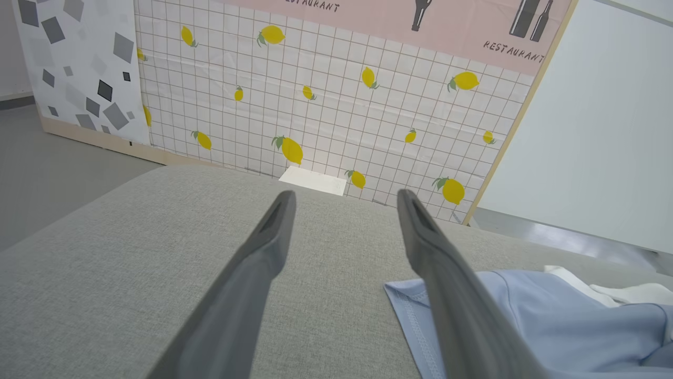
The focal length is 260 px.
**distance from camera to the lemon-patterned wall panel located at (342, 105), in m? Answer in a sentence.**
The lemon-patterned wall panel located at (342, 105) appears at a camera distance of 0.835 m.

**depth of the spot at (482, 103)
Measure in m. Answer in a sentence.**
From the viewpoint of this photo, the spot at (482, 103) is 0.770 m away.

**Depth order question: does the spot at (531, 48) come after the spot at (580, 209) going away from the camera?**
no

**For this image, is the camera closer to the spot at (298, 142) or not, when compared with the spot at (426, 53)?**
no

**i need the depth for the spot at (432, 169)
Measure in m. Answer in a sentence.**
The photo places the spot at (432, 169) at a depth of 0.886 m.

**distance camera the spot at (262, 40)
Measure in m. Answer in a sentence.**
Measured from the camera, the spot at (262, 40) is 0.780 m away.

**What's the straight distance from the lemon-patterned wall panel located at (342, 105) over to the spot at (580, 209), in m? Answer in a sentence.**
The lemon-patterned wall panel located at (342, 105) and the spot at (580, 209) sit about 1.104 m from each other.

